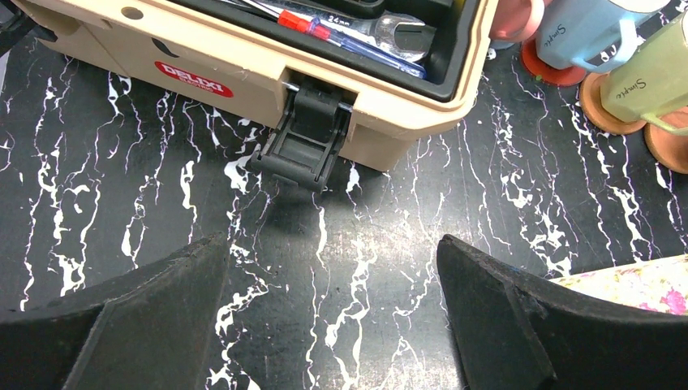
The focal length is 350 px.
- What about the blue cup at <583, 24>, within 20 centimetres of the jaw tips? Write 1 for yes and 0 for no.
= 0
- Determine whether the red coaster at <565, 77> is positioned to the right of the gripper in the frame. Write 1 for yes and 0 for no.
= 1
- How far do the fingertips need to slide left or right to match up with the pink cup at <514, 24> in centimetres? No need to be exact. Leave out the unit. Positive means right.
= +19
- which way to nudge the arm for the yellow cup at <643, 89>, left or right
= right
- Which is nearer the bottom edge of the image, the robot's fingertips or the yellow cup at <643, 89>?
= the robot's fingertips
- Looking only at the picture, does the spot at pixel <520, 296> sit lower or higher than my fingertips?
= lower
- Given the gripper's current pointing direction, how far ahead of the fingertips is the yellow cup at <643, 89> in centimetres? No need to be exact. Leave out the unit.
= 24
